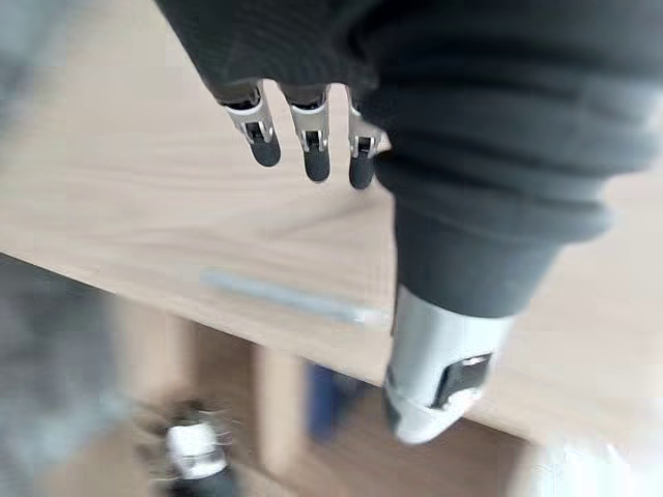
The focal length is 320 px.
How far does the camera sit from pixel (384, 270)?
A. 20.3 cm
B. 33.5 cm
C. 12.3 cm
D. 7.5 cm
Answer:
B
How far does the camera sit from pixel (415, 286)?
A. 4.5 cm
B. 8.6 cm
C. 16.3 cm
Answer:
B
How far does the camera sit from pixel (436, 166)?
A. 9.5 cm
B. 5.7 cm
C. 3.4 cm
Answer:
B
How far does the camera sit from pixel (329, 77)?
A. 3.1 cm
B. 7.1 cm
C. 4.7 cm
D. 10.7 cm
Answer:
B
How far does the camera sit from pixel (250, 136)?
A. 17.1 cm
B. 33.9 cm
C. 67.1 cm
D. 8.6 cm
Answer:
A
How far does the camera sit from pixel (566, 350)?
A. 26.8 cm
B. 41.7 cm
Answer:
A
